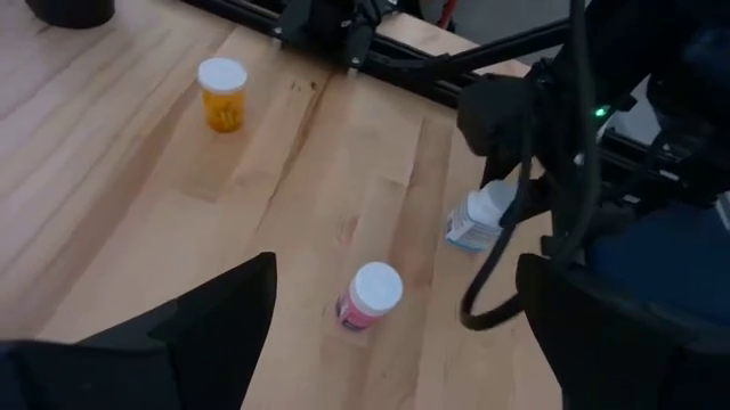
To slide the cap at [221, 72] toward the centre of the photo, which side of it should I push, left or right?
left
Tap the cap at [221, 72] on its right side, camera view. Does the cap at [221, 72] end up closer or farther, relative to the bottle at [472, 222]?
farther
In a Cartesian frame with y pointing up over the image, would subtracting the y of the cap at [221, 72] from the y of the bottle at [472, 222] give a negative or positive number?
negative
